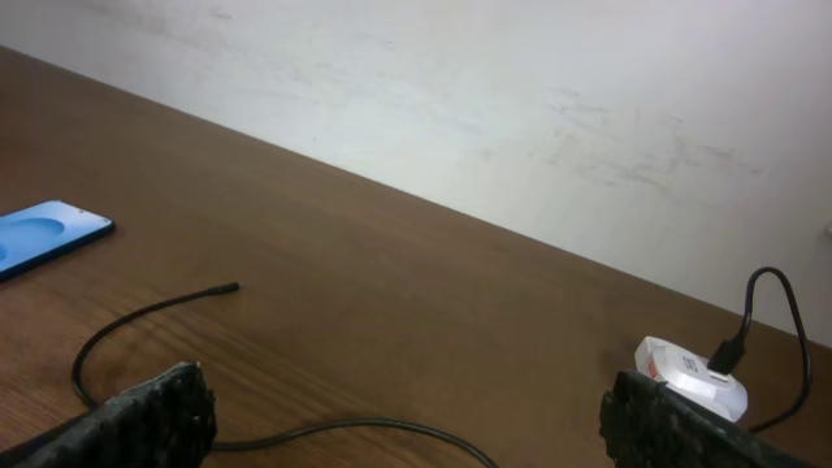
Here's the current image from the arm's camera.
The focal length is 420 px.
[request] Distance the end effector must still advance to come level with the phone at 50,228? Answer in inches. Just the number.
[reply] 10.4
[request] I'd like the distance from the camera to the white adapter at 668,363. Answer in inches. Just the number.
[reply] 13.1
[request] Can you confirm the white adapter at 668,363 lies to the right of the end effector? Answer yes or no.
[reply] yes
[request] Which way is the phone at 50,228, left or right of the gripper jaws?
[reply] left
